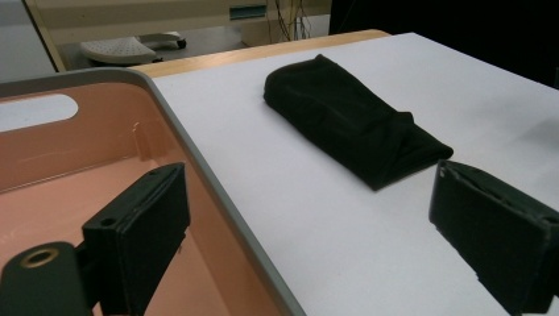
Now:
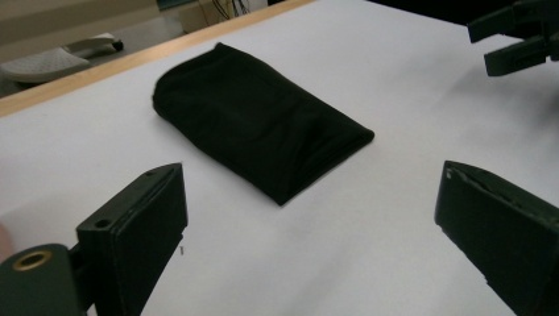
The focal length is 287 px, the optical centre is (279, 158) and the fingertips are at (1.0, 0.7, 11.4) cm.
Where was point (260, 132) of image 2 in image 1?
[362, 129]
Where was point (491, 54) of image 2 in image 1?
out of view
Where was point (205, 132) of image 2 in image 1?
[313, 121]
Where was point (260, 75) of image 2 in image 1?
[354, 87]
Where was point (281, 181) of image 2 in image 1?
[381, 170]
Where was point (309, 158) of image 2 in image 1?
[401, 158]
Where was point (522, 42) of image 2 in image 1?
out of view
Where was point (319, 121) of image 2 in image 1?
[410, 131]
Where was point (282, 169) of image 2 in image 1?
[383, 160]
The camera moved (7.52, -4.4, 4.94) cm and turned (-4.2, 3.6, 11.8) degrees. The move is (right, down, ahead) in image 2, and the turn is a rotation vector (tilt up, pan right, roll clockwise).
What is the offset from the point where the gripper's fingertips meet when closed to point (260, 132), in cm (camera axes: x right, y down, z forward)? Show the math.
In image 1: (362, 129)
Lens distortion: small
Without the rotation = (362, 129) rotated by (4.2, -3.6, -11.8) degrees = (334, 94)
Parallax in x = 334 - 260 = 74 px
Pixels from centre = 334 - 279 = 55 px
Depth = (focal length * move right - pixels from centre * move ahead) / parallax = (287 * 7.52 - 55 * 4.94) / 74 = (2158.24 - 271.7) / 74 = 1886.54 / 74 = 25.5 cm
Right of the camera = (x - centre x) * depth / focal length = (260 - 279) * 25.5 / 287 = -1.7 cm
Down from the camera = (y - centre y) * depth / focal length = (132 - 158) * 25.5 / 287 = -2.3 cm
Offset = (right, down, depth) - fingertips = (-1.7, -2.3, 25.5) - (1.0, 0.7, 11.4) = (-2.7, -3.0, 14.1) cm
Between the fingers? no
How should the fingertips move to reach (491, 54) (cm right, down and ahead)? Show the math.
In image 1: out of view, so can't triangulate
Depth by eye ~ 24.8 cm
Right of the camera ~ 18.5 cm
Down from the camera ~ -9.1 cm
Offset = (right, down, depth) - fingertips = (18.5, -9.1, 24.8) - (1.0, 0.7, 11.4) = (17.5, -9.8, 13.4) cm
Between the fingers? no
